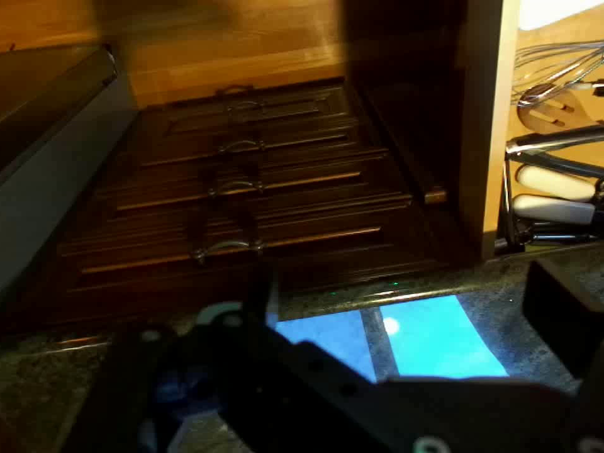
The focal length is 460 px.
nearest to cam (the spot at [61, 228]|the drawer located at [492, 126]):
drawer located at [492, 126]
